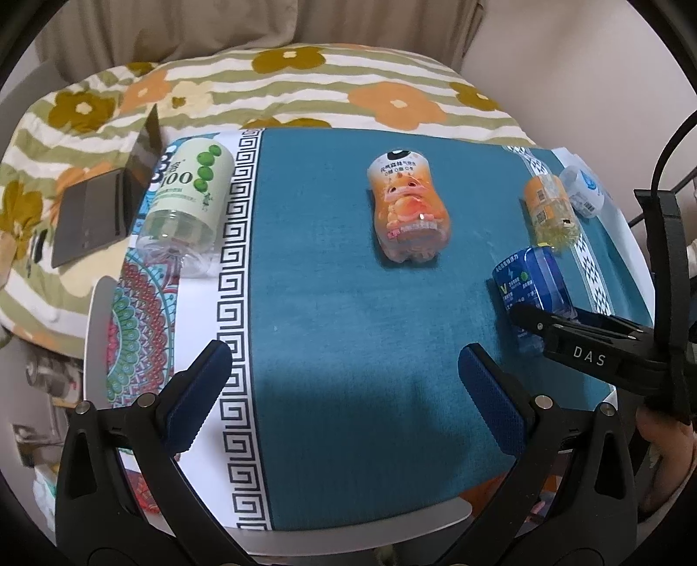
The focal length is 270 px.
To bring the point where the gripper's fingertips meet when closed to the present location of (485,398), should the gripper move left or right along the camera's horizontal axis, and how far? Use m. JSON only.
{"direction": "right", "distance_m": 0.053}

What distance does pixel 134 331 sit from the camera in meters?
0.163

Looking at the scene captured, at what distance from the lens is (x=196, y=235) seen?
6.82 inches

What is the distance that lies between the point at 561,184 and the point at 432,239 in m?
0.216

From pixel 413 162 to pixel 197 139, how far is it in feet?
0.614

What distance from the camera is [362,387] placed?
177 millimetres

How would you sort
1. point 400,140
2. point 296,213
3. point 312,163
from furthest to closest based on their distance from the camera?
point 400,140 → point 312,163 → point 296,213

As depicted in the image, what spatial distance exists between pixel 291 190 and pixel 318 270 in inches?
3.47

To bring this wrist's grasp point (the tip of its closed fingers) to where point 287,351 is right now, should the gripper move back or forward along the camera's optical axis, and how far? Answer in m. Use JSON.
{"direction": "forward", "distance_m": 0.052}

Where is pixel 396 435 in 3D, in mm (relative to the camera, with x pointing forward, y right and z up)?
(162, 36, -121)

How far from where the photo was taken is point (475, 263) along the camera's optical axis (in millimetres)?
237

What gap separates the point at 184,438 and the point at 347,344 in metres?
0.140

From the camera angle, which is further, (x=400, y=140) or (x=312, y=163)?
(x=400, y=140)

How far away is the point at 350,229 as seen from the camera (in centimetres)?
23.5

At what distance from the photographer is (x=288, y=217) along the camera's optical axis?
233 millimetres

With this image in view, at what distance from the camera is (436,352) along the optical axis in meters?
0.195

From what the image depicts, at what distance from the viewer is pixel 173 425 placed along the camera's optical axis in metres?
0.057

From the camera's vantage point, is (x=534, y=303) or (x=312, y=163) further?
(x=312, y=163)

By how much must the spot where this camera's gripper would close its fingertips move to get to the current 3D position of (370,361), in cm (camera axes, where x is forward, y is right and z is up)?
(5.6, 1.7, -3.4)

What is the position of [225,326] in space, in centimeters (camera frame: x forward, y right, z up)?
(18.4, -9.0, -4.5)

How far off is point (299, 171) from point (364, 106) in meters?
0.529

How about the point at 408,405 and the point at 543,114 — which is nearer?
the point at 408,405

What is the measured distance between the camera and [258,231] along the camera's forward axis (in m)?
0.223

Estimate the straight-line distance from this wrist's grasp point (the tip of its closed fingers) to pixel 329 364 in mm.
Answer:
63

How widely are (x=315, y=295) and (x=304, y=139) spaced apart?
19.0 cm

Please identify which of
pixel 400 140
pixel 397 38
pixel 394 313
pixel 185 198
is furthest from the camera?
pixel 397 38

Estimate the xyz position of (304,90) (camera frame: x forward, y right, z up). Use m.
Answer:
(0.650, -0.121, 0.509)
